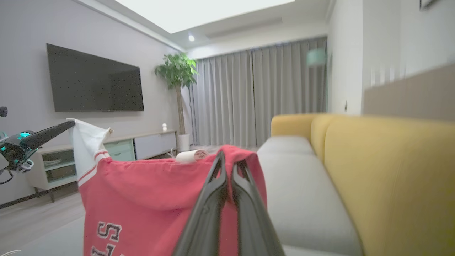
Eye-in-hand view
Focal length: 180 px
To pick up the TV, how wide is it across? No need to be exact. Reply in plain English. -> The true width of the TV is 0.7 metres.
Could you estimate how far the tall leafy plant is from the camera? No need to be exact. Reply in plain English. -> The scene depth at the tall leafy plant is 3.3 metres.
Determine the length of the TV. No need to be exact. Reply in plain English. -> Lengthwise, the TV comes in at around 1.2 metres.
